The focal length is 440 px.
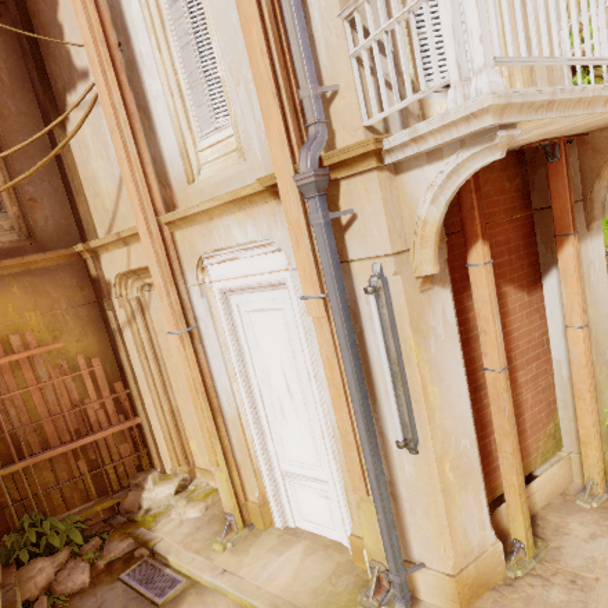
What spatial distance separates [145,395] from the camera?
25.0 ft

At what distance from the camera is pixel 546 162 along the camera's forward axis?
15.9 feet

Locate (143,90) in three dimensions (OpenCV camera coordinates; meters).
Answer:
(-2.04, -2.71, 5.78)

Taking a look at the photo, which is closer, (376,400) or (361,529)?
(376,400)

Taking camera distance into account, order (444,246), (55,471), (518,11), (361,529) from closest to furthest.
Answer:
(518,11)
(444,246)
(361,529)
(55,471)

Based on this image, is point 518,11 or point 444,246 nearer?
point 518,11

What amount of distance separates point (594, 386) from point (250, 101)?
5279 mm

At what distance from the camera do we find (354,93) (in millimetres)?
3749

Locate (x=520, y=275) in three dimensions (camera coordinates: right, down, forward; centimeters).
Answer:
(259, -33, 520)

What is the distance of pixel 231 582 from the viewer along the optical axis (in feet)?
17.8

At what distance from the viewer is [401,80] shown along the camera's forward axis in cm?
410

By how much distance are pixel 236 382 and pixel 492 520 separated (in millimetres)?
3532

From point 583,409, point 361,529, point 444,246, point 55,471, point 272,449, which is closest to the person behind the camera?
point 444,246

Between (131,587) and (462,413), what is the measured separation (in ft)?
16.6

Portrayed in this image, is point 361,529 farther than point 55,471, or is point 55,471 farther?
point 55,471

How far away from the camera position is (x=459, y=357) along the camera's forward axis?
4.19m

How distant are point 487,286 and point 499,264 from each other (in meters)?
1.02

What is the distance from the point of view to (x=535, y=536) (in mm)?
4915

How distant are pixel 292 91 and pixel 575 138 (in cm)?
335

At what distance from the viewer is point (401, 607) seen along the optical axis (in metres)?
4.31

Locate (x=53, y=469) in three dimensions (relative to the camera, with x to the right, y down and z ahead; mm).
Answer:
(-4063, 2697, 7276)

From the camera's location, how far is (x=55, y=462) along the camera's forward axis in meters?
7.27

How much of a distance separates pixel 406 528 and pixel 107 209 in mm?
6236
